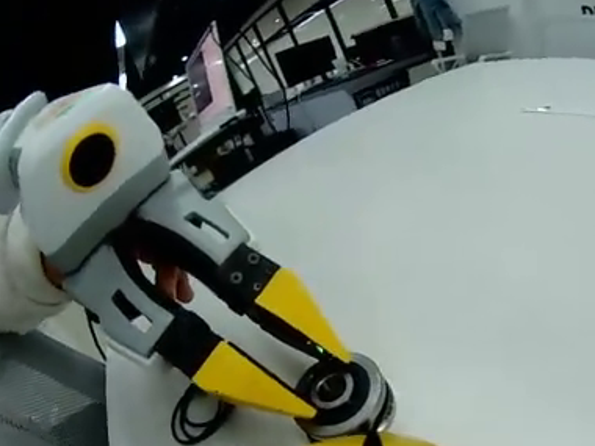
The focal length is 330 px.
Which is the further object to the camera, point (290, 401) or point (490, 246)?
point (490, 246)

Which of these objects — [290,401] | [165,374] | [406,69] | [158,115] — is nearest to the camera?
[290,401]

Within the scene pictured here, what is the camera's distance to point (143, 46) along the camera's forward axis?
72.8cm

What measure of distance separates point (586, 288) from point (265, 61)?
5.603 m

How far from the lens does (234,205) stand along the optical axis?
0.515 meters

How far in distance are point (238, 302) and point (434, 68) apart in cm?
252.5

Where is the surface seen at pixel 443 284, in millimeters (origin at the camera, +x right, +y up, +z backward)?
(80, -32, -167)

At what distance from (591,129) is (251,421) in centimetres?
40.3

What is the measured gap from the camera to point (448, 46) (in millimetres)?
2037

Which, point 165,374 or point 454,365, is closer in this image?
point 454,365

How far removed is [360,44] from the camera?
278.9cm

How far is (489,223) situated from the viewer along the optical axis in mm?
192

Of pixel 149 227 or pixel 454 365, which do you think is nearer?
pixel 454 365

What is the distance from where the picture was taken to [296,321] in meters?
0.131

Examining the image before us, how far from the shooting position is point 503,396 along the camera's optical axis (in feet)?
0.317

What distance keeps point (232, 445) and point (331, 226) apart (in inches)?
7.83

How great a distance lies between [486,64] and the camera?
0.808m

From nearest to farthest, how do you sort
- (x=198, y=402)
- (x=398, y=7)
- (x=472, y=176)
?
(x=198, y=402) < (x=472, y=176) < (x=398, y=7)

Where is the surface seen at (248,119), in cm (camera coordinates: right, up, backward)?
(-12.3, 24.7, -76.1)

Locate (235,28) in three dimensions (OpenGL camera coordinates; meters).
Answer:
(-1.153, 3.208, -4.744)

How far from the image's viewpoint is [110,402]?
0.764ft

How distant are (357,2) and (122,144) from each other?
4.269 m

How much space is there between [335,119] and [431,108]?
183.7cm
